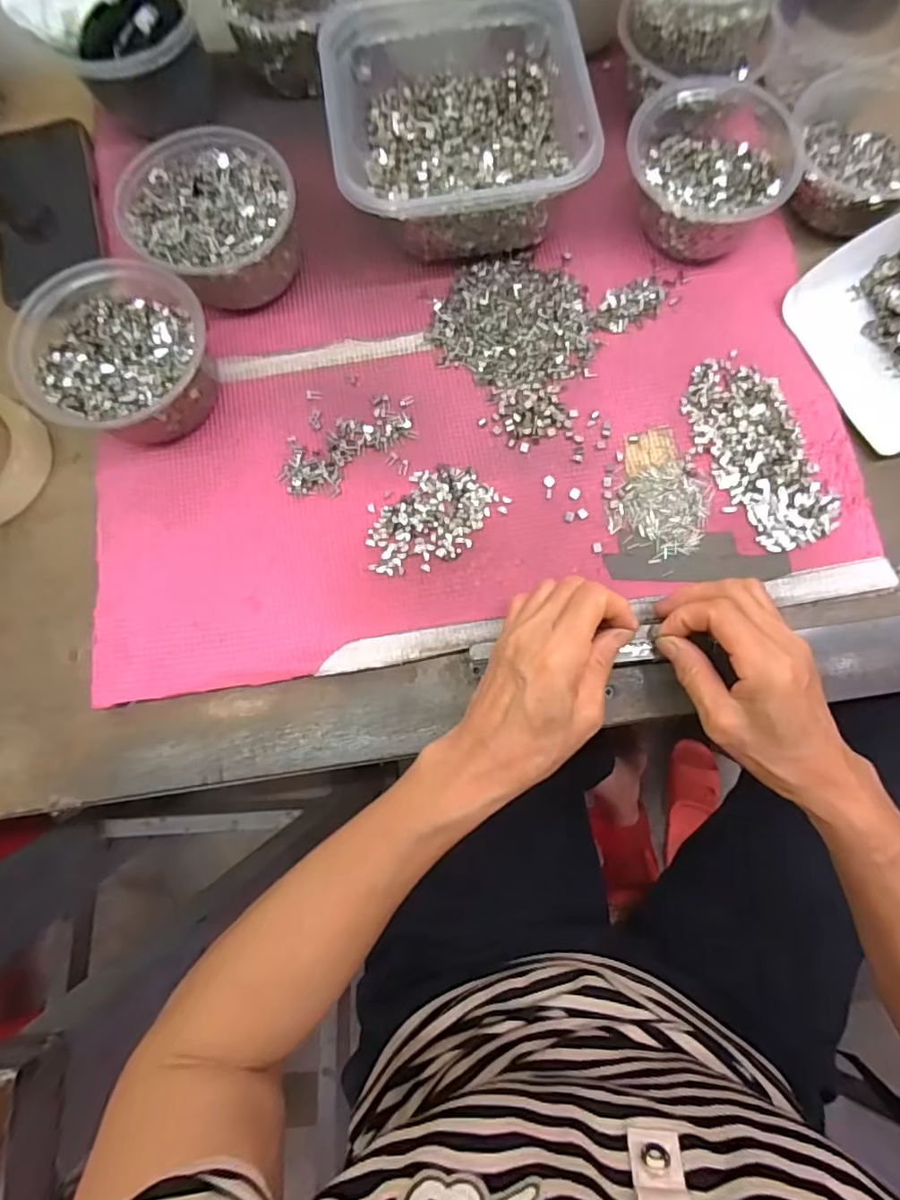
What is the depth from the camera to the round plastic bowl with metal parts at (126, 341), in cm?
38.4
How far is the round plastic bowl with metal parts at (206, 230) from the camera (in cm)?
40.7
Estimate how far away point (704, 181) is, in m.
0.39
